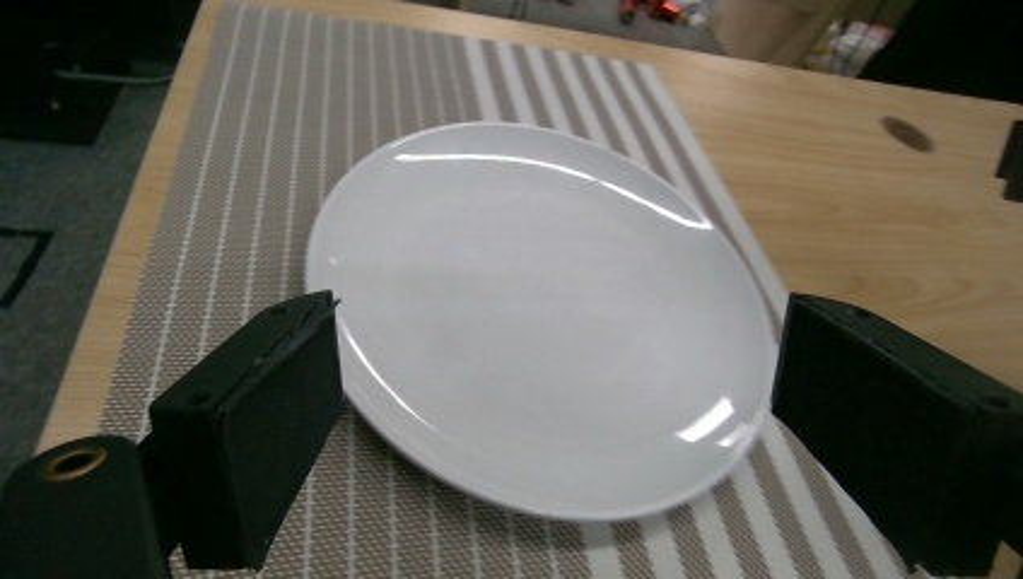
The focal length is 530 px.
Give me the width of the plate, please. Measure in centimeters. About 19.0cm, judging by the image.
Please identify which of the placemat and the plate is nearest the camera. The plate sits closer.
